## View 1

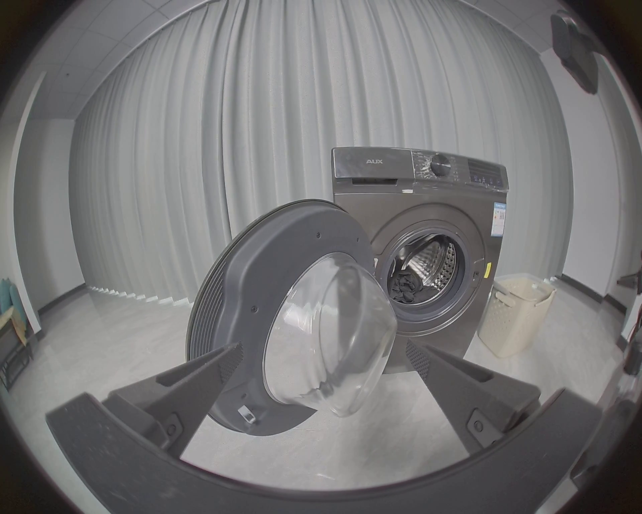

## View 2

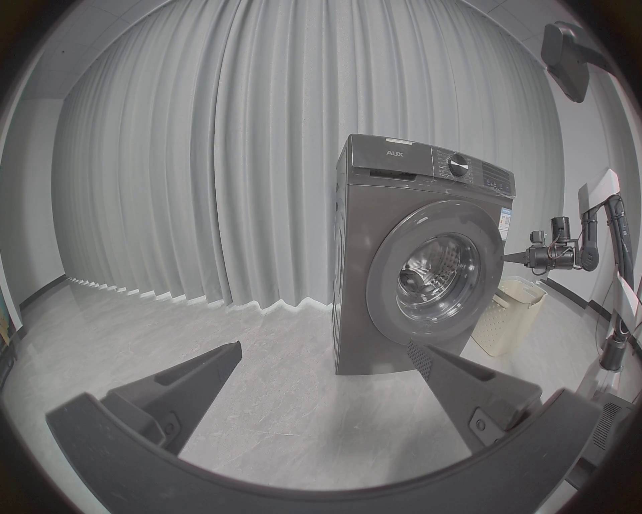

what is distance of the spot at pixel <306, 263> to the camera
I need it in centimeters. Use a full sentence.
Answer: Seen from the camera, the spot at pixel <306, 263> lies at a depth of 105.1 centimeters.
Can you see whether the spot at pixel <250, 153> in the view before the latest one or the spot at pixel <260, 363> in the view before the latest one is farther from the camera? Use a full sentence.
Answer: Between the spot at pixel <250, 153> in the view before the latest one and the spot at pixel <260, 363> in the view before the latest one, the more distant from the lens is the spot at pixel <250, 153> in the view before the latest one.
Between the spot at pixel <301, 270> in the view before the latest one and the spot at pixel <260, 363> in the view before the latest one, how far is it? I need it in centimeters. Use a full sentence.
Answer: Measured in 3D, the distance from the spot at pixel <260, 363> in the view before the latest one to the spot at pixel <301, 270> in the view before the latest one is 12.8 centimeters.
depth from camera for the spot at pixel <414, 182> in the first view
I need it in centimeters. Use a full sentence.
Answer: The spot at pixel <414, 182> in the first view sits 40.2 centimeters from the camera.
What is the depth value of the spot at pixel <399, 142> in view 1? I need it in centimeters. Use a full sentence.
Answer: The distance between the lens and the spot at pixel <399, 142> in view 1 is 79.8 centimeters.
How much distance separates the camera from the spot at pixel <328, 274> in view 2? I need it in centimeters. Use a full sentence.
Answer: The range from the camera to the spot at pixel <328, 274> in view 2 is 102.7 centimeters.
